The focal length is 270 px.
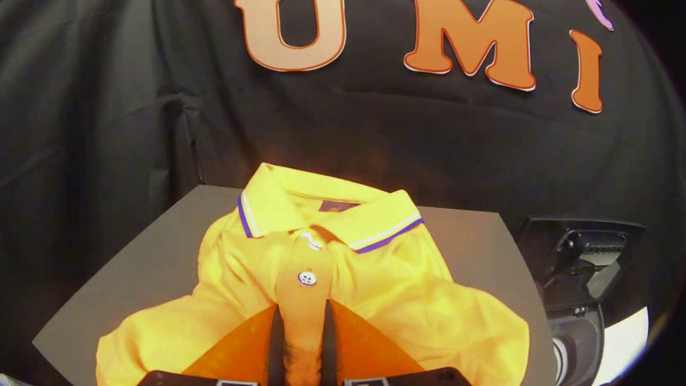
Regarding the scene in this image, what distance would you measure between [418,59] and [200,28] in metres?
0.613

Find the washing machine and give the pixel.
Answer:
(583, 293)

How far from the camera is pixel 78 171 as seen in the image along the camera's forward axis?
391 millimetres

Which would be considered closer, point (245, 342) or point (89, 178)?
point (245, 342)

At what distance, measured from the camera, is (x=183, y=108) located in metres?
0.662

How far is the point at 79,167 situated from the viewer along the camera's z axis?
1.289ft

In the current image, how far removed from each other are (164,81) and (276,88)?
1.095ft

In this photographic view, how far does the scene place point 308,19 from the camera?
53.5cm

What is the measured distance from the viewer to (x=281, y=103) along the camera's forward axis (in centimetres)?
68.7

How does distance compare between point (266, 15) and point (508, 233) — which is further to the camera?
point (266, 15)

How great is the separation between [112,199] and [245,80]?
531 millimetres

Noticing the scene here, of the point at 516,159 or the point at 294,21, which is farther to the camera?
the point at 516,159

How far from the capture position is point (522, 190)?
73.0cm

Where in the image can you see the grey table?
(157, 259)

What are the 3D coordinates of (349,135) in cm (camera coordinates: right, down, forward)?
(2.1, -18.0, 72.2)

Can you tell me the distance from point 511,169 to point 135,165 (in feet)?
3.583

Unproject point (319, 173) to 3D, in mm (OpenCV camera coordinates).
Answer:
(-69, -69, 803)

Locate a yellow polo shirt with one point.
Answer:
[430, 309]

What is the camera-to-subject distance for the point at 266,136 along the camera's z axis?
0.747 m

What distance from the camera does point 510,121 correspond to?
62.6cm
